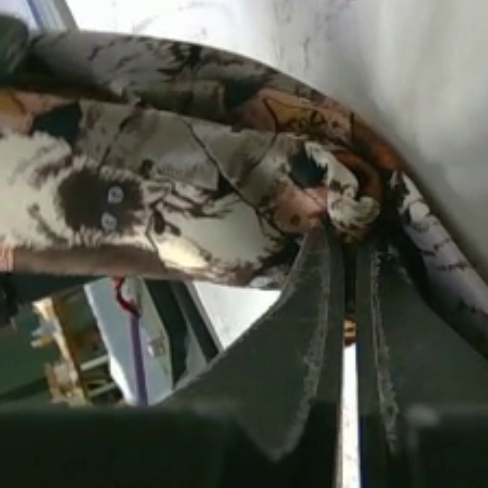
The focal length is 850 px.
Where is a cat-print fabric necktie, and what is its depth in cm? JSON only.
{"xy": [150, 159], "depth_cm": 13.5}
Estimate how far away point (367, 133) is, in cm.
14.7
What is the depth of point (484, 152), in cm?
11.8
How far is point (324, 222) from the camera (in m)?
0.14
